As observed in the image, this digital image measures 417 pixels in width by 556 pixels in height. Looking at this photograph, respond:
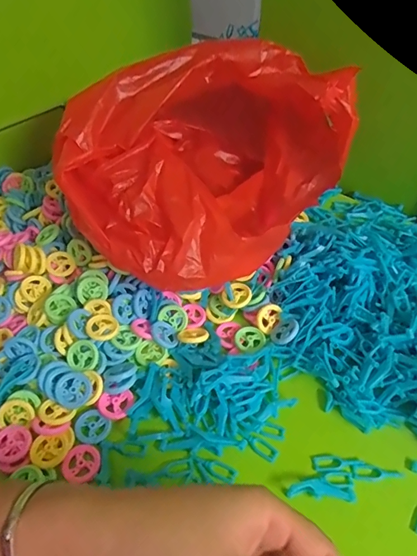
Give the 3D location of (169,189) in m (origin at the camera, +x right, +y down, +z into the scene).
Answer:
(-0.034, -0.076, 0.368)

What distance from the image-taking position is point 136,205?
1.200 feet

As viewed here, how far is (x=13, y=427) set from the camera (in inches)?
13.74

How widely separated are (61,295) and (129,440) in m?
0.161

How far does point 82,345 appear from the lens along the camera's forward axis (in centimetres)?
38.6

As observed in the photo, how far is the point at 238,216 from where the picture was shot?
1.414ft

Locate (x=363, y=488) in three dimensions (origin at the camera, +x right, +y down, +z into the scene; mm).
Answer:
(118, 160, 324)

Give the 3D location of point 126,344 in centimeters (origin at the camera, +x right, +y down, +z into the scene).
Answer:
(-7.6, 6.1, 39.5)

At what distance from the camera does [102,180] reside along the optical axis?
0.396 m

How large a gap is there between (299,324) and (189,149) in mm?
262

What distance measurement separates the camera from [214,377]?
36.2 cm

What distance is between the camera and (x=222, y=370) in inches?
14.38

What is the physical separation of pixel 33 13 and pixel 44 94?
0.379 feet

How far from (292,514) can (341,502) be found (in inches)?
4.20

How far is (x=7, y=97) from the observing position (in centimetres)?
42.9

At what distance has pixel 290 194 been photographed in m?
0.449

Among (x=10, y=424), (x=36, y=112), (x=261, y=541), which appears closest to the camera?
(x=261, y=541)

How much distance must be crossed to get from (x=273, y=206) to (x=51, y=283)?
249 millimetres

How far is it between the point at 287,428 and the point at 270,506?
0.432 feet

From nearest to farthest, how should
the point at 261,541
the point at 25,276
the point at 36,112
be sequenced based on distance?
the point at 261,541 < the point at 25,276 < the point at 36,112

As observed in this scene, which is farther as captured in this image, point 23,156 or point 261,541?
point 23,156

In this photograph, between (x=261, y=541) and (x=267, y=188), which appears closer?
(x=261, y=541)

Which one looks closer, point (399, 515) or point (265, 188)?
point (399, 515)
